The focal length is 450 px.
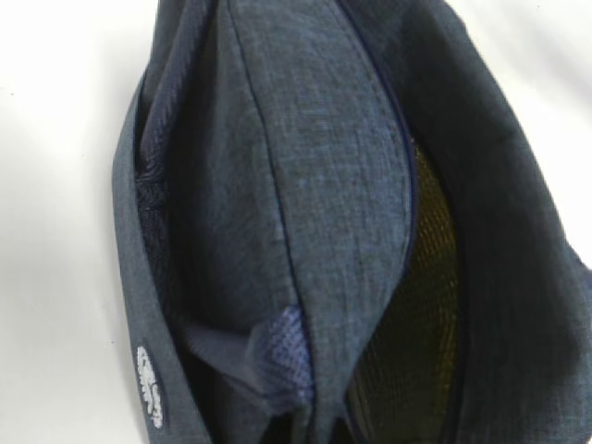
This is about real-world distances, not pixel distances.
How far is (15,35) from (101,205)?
5.89 inches

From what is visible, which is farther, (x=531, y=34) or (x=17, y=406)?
(x=531, y=34)

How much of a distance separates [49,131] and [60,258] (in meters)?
0.09

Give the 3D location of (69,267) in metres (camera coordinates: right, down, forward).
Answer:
(-0.151, 0.040, 0.306)

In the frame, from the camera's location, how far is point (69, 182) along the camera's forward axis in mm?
323

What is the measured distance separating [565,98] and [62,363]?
49.0 centimetres

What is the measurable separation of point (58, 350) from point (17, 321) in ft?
0.10

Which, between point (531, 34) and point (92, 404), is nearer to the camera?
point (92, 404)

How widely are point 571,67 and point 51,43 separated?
483mm

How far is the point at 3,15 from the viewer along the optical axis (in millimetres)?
347

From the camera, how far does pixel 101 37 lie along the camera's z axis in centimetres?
36.1

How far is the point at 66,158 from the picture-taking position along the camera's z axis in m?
0.33

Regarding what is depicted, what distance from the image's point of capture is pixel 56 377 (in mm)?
285

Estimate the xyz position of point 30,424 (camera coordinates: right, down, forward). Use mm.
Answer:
(-159, 130, 275)

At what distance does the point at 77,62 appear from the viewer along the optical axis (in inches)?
13.81

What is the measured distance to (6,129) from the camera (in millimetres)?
324

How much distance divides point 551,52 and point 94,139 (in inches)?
17.46

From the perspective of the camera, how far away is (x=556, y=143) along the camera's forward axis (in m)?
0.43

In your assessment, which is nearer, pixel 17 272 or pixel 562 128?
pixel 17 272

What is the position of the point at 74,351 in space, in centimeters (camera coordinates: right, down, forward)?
(-14.1, 9.2, 29.2)

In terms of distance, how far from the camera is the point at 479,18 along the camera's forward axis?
45.7cm
